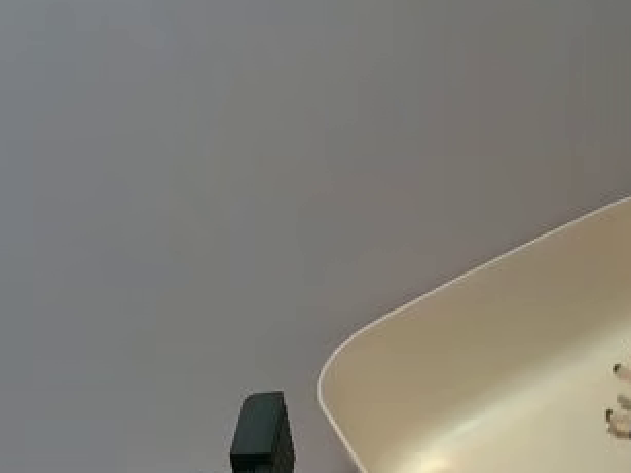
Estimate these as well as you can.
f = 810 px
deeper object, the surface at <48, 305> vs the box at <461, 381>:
The box at <461, 381>.
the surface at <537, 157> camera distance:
41.5 centimeters.
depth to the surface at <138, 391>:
37.8 centimeters.
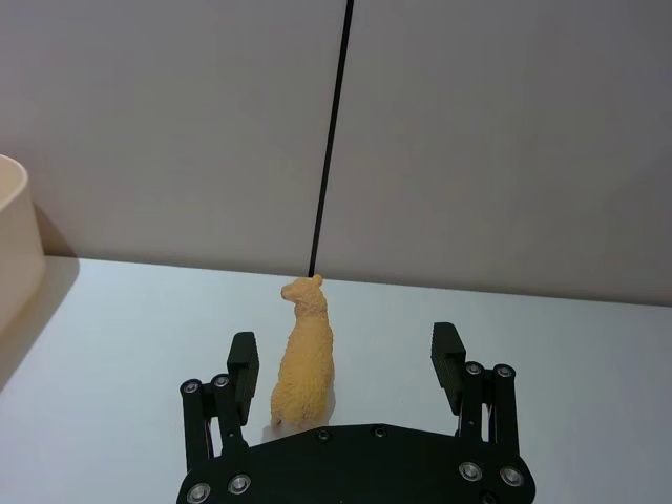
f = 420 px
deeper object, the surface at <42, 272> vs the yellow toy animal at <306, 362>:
The surface at <42, 272>.
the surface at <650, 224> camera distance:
31.8 centimeters.
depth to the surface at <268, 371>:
25.8 centimeters.
